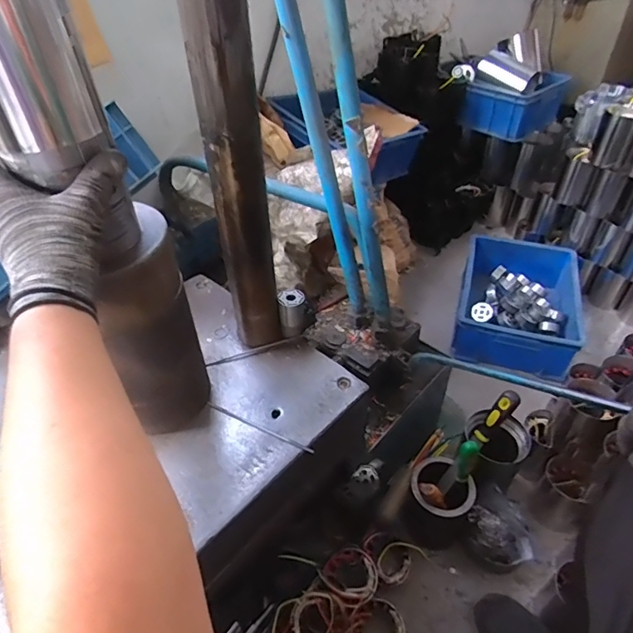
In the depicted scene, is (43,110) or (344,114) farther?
(344,114)

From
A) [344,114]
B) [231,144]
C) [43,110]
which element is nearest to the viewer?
[43,110]

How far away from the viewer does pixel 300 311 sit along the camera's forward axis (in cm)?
68.4

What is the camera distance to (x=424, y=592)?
0.857m

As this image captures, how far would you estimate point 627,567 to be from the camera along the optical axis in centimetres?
47.6

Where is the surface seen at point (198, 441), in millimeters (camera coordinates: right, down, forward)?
(-149, 157, 593)

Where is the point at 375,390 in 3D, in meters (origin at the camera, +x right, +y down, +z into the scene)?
(0.108, 0.133, 0.856)

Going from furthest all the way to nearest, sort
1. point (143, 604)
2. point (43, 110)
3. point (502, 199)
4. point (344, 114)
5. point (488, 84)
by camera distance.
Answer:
1. point (502, 199)
2. point (488, 84)
3. point (344, 114)
4. point (43, 110)
5. point (143, 604)

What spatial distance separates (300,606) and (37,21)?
81.7cm

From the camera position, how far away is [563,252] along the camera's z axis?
4.562ft

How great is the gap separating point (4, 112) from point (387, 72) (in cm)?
136.7

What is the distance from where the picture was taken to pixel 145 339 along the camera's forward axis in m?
0.487

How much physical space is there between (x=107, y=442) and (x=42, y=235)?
186 mm

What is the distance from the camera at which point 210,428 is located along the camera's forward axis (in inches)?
23.87

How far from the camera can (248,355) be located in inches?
27.28

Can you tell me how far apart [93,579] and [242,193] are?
0.428 m

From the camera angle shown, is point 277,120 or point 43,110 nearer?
point 43,110

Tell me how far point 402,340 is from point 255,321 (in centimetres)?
29.3

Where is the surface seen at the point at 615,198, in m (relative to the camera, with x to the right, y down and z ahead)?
(0.814, -0.320, 1.287)

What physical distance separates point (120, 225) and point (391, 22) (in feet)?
4.989

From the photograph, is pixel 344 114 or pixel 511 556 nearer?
pixel 344 114

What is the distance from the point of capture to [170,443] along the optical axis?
1.934 feet

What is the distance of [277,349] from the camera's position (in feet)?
2.307
